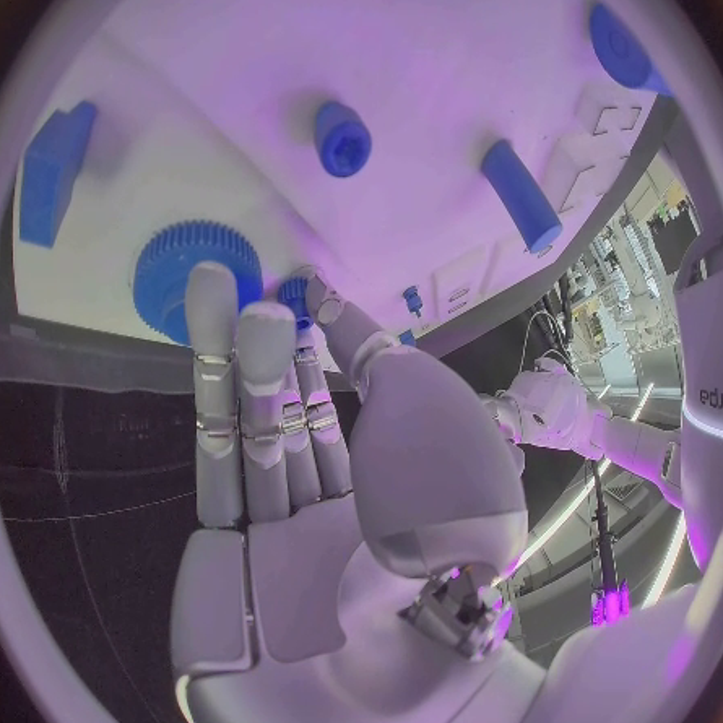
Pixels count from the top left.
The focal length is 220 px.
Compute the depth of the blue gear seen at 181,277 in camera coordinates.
6.4cm.

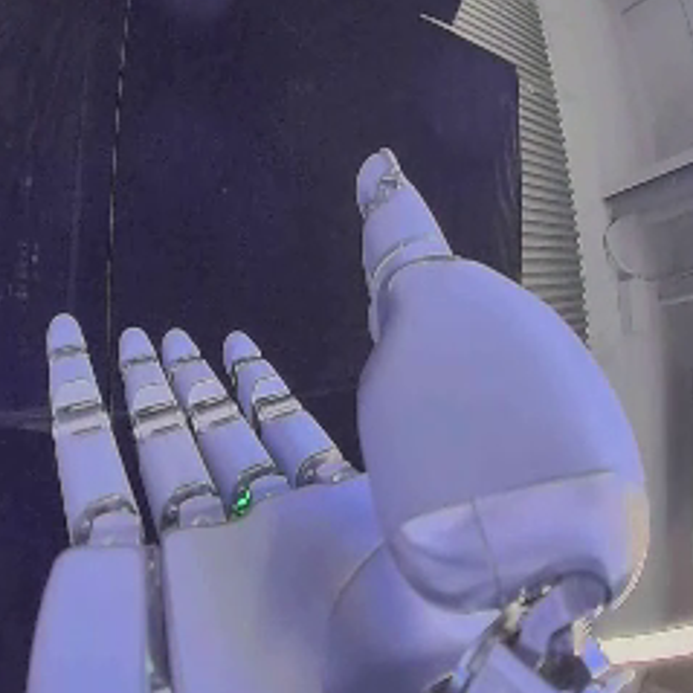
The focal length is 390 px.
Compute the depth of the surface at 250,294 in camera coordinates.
80.5cm.

